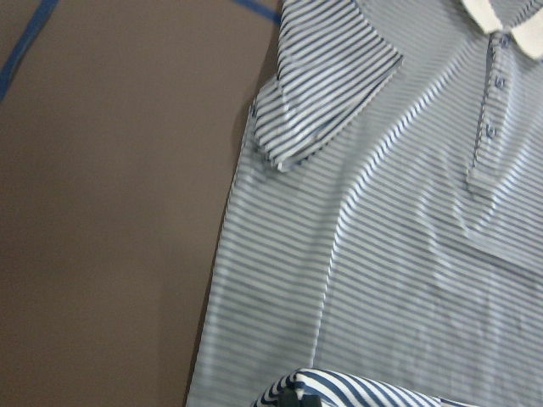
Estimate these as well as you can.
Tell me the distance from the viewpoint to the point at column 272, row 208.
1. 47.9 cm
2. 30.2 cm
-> 2
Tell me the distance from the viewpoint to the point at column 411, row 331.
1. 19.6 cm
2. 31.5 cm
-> 2
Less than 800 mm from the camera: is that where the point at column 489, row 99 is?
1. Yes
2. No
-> 1
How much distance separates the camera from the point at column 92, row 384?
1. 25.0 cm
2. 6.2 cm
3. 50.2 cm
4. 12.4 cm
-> 1
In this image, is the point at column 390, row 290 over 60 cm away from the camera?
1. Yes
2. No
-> 2
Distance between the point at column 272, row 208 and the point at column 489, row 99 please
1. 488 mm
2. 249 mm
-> 2
